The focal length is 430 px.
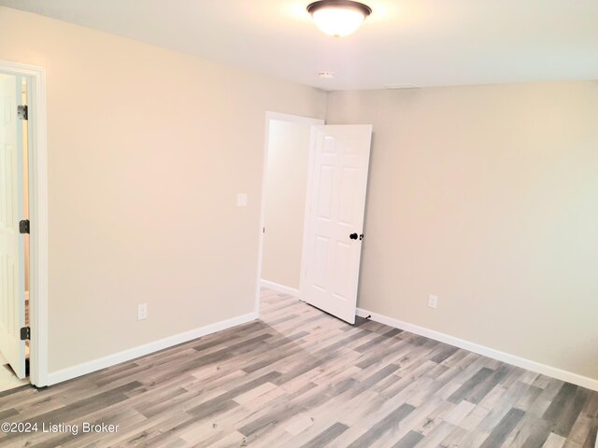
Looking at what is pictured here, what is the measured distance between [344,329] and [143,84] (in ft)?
9.36

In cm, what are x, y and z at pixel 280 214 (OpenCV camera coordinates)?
(-22, -12, 529)

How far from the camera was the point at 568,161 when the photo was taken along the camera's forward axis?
339cm

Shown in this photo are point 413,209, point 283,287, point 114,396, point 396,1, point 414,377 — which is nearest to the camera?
point 396,1

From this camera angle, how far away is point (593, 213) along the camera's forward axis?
130 inches

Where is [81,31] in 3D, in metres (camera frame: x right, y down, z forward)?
(-1.40, -1.24, 2.78)

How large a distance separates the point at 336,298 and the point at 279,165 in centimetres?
176

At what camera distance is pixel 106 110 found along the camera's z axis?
2.98m

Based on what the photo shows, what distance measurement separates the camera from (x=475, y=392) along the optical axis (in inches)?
128

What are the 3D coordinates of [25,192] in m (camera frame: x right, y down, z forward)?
(-1.79, -0.21, 2.83)

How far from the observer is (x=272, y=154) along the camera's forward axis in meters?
5.30

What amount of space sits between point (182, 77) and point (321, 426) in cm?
273

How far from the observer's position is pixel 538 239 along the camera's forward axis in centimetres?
356

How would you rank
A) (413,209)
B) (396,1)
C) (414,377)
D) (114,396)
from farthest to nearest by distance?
(413,209) → (414,377) → (114,396) → (396,1)

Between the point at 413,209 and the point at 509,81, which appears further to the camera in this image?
the point at 413,209

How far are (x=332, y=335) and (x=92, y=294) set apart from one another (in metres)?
2.16

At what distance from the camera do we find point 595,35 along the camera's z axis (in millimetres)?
2195

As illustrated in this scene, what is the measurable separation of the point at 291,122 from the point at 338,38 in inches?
79.6

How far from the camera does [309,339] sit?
158 inches

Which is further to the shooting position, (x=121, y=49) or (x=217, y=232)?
(x=217, y=232)

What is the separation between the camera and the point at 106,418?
2.61m

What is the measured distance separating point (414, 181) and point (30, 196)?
322 cm

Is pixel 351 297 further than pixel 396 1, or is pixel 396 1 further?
pixel 351 297
